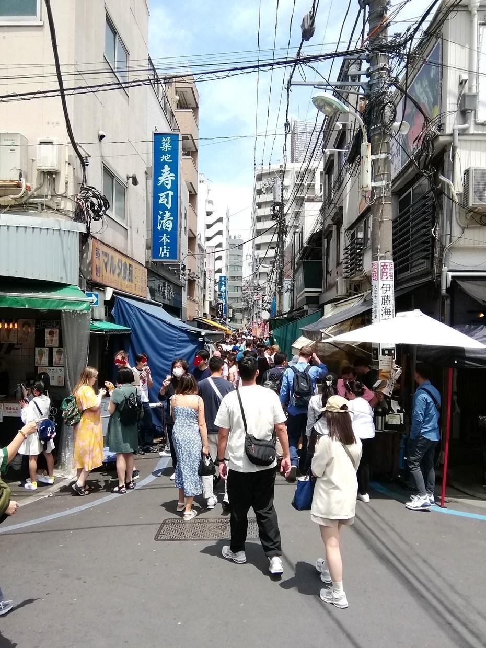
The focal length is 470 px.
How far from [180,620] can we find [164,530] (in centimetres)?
172

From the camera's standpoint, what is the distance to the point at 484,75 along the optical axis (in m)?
8.05

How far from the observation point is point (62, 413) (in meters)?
6.47

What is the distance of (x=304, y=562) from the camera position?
439cm

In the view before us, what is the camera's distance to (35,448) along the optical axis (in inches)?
263

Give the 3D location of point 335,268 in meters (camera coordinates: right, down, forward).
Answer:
(3.72, -2.22, 18.75)

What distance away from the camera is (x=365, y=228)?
1367cm

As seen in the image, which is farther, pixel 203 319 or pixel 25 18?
pixel 203 319

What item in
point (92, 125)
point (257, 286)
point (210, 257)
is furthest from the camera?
point (257, 286)

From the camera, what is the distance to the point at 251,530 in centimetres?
513

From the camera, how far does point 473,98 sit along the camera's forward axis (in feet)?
26.0

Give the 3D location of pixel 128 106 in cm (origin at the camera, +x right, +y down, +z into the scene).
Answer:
(-302, -573, 1224)

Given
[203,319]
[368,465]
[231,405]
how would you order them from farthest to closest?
[203,319], [368,465], [231,405]

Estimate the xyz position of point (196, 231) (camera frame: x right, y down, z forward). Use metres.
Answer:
(-3.10, -6.23, 31.23)

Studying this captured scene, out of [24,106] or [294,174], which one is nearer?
[24,106]

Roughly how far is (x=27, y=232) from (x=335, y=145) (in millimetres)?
15763

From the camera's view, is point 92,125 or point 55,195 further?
point 92,125

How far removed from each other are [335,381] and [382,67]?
17.2ft

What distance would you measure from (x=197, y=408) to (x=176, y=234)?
33.1ft

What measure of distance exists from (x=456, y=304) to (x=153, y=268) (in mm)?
10036

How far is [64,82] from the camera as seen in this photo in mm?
8570

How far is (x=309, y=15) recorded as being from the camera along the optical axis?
25.8ft

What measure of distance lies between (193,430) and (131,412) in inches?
50.9
